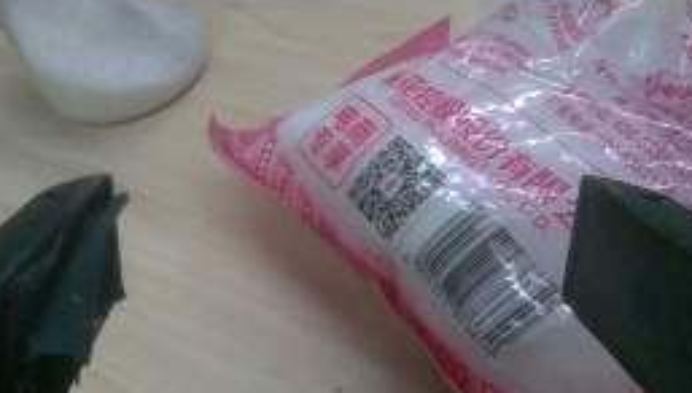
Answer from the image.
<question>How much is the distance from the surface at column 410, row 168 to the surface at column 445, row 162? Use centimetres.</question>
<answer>0.9 cm</answer>
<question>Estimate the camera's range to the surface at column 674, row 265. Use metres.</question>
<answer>0.075 m</answer>
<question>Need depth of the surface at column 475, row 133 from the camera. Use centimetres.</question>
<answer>14.5 cm</answer>
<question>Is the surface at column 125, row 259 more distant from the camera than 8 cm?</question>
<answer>Yes</answer>
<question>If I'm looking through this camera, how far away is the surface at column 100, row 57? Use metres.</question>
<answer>0.216 m</answer>
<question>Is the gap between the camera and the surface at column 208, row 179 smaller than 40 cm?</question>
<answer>Yes</answer>
